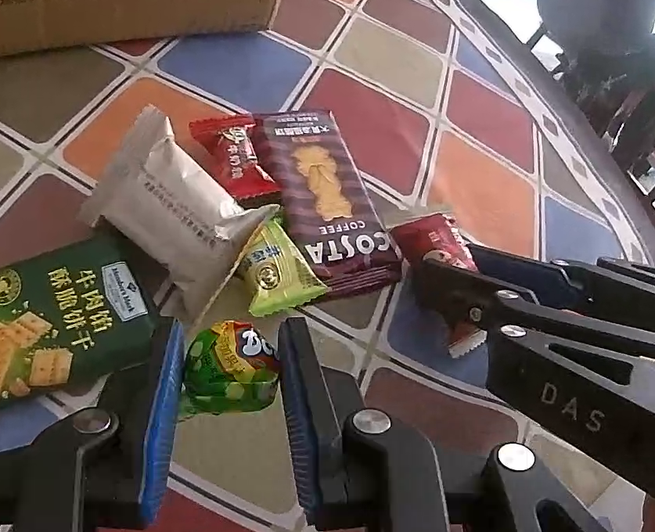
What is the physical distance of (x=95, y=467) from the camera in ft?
0.228

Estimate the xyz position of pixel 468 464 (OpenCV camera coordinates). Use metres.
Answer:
(0.027, 0.036, 0.080)

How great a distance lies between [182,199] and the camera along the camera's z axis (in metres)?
0.145

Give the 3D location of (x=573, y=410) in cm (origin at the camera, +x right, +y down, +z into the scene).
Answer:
(6.4, 3.8, 10.9)

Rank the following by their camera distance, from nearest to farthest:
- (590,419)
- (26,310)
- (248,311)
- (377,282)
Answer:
(590,419)
(26,310)
(248,311)
(377,282)

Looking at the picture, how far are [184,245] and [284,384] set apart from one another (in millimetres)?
61

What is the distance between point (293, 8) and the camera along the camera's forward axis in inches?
11.00

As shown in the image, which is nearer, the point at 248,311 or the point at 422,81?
the point at 248,311

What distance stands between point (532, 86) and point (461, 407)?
27.3 cm

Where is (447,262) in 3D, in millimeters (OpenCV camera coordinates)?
(47, -1, 184)

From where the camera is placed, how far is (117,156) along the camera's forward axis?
15.0cm

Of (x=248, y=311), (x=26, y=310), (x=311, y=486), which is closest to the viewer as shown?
(x=311, y=486)

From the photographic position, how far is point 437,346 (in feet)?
0.626

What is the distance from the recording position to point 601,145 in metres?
0.331

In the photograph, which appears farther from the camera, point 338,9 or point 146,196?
point 338,9

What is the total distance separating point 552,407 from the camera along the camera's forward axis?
115mm

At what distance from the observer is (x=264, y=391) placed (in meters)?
0.113

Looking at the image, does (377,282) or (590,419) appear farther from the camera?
(377,282)

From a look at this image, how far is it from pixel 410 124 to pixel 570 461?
0.190 m

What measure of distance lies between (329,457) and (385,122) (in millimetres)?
202

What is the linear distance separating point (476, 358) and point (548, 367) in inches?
3.07

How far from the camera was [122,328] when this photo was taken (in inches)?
5.44

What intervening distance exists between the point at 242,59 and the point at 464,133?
0.134 metres
